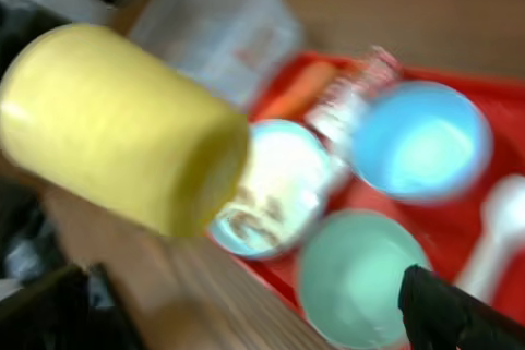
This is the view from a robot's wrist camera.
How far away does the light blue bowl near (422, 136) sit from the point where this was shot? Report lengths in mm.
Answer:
~374 millimeters
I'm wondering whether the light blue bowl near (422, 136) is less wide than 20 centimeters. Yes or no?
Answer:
yes
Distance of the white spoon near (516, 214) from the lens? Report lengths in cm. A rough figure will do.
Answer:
~29 centimeters
